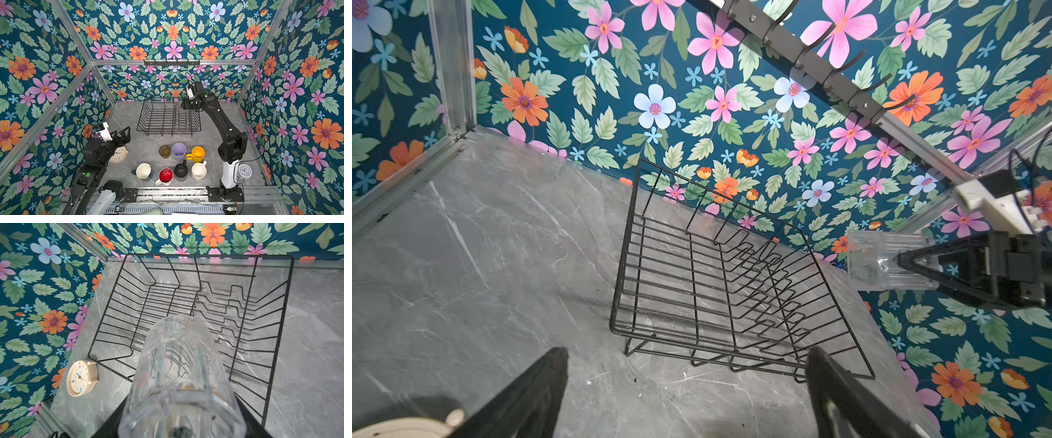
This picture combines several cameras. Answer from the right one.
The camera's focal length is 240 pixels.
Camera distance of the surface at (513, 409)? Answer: 0.066 m
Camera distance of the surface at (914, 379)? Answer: 0.680 m
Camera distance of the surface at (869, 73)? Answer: 0.496 m
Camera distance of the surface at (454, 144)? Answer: 0.468 m
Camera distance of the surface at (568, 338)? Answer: 0.335 m
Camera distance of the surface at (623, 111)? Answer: 0.529 m
